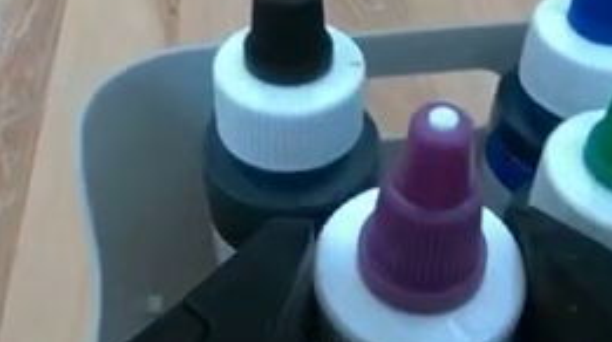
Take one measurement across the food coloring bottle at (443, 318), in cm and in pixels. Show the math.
True span ≈ 2.3 cm
Edge pixels: (320, 309), (514, 324)
Span in the image = √((514 - 320)² + (324 - 309)²) = 195 px
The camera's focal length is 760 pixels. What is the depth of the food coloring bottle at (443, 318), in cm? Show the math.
Distance = focal length × true span / span in the image = 760 × 2.3 / 195 = 9.0 cm
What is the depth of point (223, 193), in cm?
13.7
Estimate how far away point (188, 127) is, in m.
0.162
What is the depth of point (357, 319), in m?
0.089
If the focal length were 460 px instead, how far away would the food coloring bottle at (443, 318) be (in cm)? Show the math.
Distance = focal length × true span / span in the image = 460 × 2.3 / 195 = 5.4 cm
